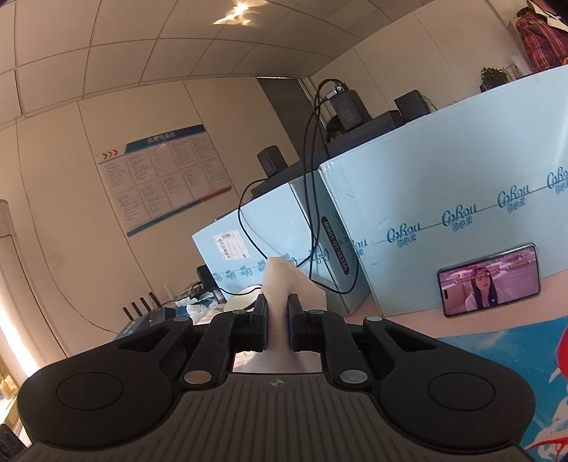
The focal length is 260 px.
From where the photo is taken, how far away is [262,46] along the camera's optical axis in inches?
100.24

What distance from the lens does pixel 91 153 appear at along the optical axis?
1809 mm

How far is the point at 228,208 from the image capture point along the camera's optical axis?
2.607 m

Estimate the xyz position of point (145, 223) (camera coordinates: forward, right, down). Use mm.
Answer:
(2052, -1085, -118)

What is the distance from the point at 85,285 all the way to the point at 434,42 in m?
4.855

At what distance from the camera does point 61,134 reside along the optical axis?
1.627m

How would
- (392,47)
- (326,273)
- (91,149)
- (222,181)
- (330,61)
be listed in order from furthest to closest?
1. (330,61)
2. (392,47)
3. (222,181)
4. (91,149)
5. (326,273)

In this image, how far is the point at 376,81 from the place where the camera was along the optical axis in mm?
3303

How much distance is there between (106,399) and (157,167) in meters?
2.484

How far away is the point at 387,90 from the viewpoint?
326.3 centimetres

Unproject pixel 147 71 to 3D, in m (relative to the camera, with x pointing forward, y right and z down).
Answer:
(2.019, -1.253, -1.621)

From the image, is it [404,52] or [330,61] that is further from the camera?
[330,61]

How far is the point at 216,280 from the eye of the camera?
838mm

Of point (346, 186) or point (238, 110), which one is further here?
point (238, 110)

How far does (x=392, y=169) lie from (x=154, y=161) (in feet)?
7.649

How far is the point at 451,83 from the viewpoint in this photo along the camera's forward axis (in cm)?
256.5

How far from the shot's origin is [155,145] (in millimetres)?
2222

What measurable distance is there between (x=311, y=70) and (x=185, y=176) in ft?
9.675

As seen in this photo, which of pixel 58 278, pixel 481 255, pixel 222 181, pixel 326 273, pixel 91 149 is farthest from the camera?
pixel 222 181

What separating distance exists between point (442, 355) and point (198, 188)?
2.552m

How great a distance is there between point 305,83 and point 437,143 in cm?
451.6

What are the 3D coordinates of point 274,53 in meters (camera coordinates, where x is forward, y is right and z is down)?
(2.807, 0.004, -2.347)

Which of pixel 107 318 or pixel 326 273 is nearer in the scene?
pixel 326 273
